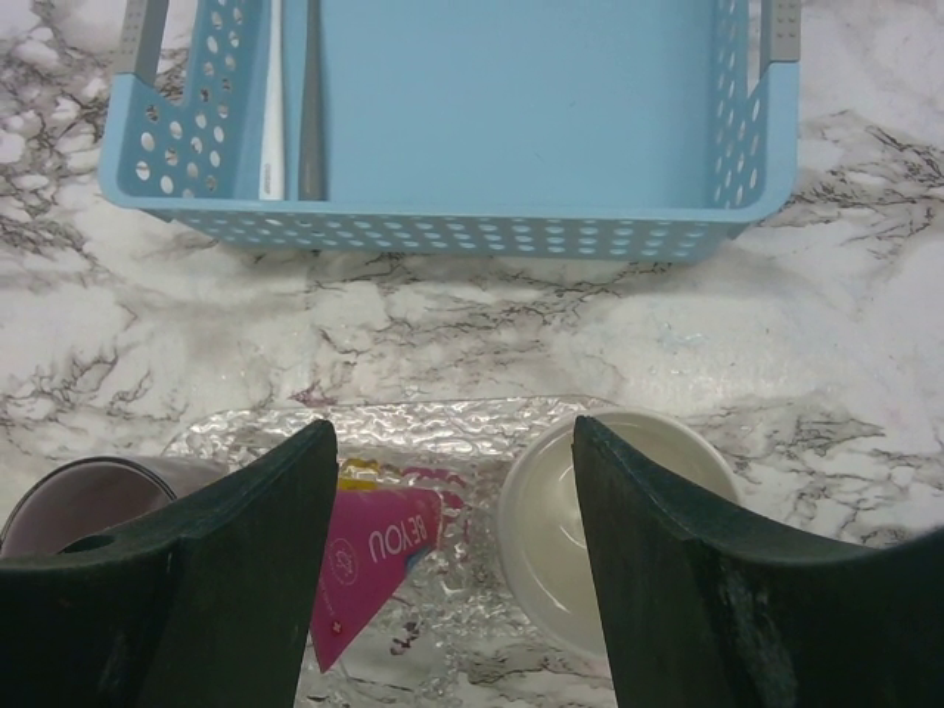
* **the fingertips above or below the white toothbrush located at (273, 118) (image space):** below
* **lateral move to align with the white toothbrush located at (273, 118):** 11.2 cm to the left
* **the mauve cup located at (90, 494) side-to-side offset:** 16.6 cm to the left
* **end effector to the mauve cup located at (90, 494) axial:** 3.8 cm
